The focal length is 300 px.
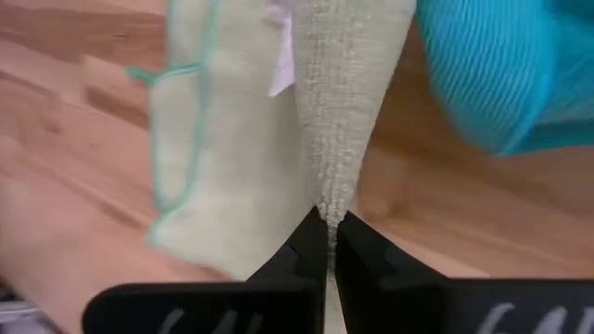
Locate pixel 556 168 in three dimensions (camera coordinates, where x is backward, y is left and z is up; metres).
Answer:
(-0.136, -0.116, -0.001)

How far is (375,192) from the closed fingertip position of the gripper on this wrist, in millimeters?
72

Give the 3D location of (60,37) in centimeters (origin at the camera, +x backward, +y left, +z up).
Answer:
(-26.3, 21.4, 11.5)

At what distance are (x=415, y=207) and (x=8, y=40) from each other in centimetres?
40.5

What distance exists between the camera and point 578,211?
13.6 cm

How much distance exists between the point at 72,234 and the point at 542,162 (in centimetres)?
41.4

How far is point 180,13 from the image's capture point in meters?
0.20

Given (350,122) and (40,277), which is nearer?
(350,122)

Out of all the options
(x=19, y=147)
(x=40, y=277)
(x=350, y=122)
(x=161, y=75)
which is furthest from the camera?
(x=40, y=277)

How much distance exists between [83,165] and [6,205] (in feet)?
0.62

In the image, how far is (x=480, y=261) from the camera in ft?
0.52

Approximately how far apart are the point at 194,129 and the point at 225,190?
0.05 meters

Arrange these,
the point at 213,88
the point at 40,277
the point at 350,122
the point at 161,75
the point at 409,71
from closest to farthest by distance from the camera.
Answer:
the point at 350,122 → the point at 409,71 → the point at 213,88 → the point at 161,75 → the point at 40,277

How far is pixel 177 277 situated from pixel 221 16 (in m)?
0.21

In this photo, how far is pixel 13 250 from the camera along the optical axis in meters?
0.40

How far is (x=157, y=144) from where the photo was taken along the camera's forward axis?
0.24 meters

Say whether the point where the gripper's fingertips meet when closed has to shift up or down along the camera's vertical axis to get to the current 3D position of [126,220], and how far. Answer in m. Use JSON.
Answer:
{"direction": "down", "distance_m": 0.031}

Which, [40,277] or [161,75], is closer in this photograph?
[161,75]

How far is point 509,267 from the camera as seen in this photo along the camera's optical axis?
15.2 cm

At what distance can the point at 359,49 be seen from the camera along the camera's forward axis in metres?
0.09

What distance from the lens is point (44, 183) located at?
0.33 m

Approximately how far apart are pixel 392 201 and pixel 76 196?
0.31 m

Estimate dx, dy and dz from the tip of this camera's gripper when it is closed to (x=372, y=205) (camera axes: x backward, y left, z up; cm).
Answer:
(-6.7, -3.0, -0.4)

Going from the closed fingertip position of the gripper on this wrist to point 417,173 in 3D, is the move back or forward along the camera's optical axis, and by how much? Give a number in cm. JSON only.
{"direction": "forward", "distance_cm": 5.3}

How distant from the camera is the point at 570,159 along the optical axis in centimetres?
13.3

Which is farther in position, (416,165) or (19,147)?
(19,147)

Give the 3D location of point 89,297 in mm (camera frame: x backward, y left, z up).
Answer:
(-338, 242, -148)
